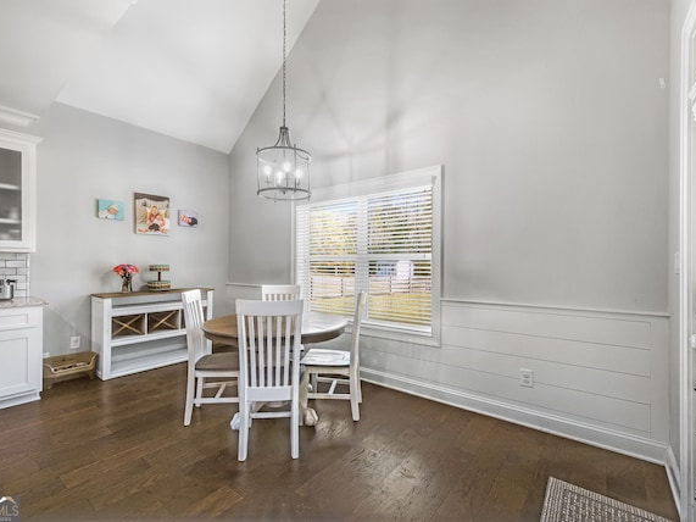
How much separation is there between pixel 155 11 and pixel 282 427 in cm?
416

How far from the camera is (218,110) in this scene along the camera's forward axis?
4525mm

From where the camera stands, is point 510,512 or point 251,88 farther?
point 251,88

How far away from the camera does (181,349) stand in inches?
171

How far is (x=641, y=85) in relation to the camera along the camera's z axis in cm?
230

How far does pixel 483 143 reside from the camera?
2.89 m

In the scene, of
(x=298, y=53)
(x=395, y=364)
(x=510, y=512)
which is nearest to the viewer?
(x=510, y=512)

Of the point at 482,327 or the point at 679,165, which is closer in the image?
the point at 679,165

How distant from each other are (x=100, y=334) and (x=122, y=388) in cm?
69

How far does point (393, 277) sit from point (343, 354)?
1001 mm

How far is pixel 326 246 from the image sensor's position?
4.07m

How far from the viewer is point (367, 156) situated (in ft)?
11.8

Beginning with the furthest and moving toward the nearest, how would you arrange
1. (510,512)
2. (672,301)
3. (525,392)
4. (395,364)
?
(395,364) > (525,392) > (672,301) > (510,512)

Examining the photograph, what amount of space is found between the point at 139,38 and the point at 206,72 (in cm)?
78

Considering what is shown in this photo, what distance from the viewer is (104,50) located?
11.2ft

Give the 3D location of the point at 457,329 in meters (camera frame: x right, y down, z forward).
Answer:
(0.96, 0.61, 3.02)

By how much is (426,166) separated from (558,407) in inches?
87.9

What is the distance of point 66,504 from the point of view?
1664 millimetres

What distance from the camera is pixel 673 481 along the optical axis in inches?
78.1

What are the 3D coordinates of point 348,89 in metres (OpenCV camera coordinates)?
(-0.01, -1.90, 3.73)

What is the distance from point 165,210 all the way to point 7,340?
7.15 feet

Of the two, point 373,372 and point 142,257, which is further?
point 142,257

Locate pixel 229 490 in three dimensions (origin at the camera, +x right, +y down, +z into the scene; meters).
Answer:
(-0.65, 1.26, 1.82)
